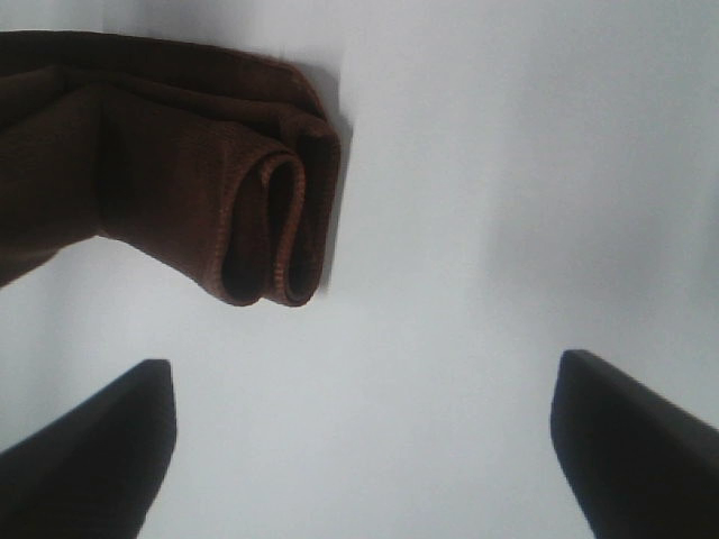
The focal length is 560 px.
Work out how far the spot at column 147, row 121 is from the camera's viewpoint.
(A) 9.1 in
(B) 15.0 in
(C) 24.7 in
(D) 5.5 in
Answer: (A) 9.1 in
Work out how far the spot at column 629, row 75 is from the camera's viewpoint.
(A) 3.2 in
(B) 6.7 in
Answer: (B) 6.7 in
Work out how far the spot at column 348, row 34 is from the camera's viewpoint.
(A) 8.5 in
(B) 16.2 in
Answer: (A) 8.5 in
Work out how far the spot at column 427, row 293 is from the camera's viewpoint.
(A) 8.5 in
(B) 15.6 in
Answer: (A) 8.5 in
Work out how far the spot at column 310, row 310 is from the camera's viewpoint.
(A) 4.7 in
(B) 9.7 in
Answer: (B) 9.7 in
